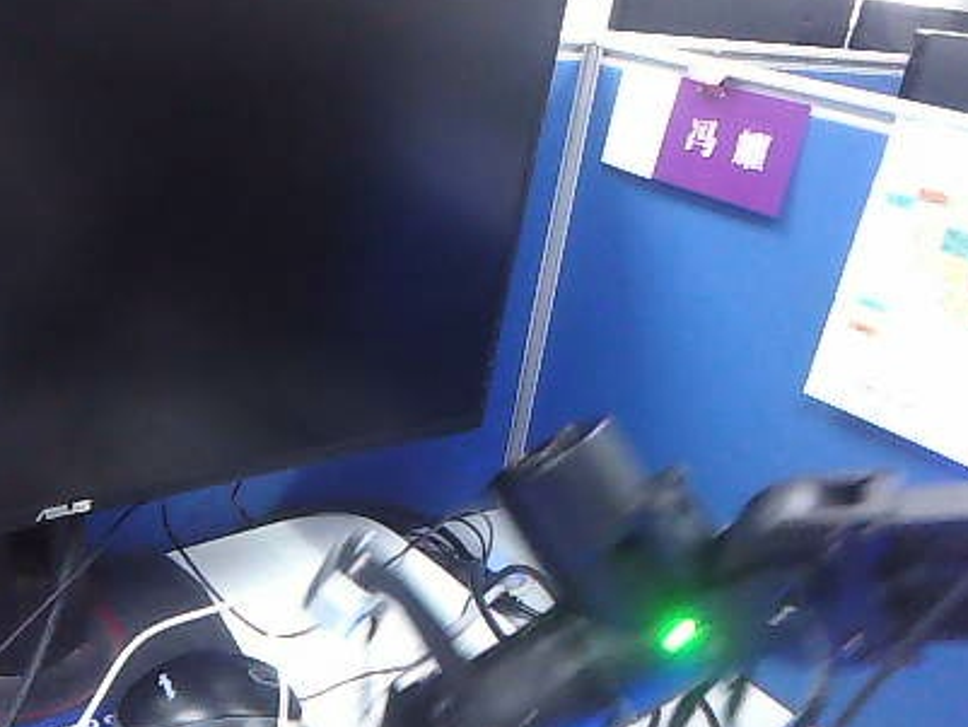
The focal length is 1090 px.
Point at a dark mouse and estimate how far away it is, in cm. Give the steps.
Pixel: (184, 713)
Endpoints: (119, 706), (276, 706)
Apparent span = 276 - 119 = 157 px
Physical span ≈ 9.1 cm
Distance from the camera = focal length * physical span / apparent span = 1090 * 9.1 / 157 = 63.2 cm
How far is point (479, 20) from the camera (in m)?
0.634
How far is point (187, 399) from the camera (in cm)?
62.1
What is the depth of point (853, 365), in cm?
76.0
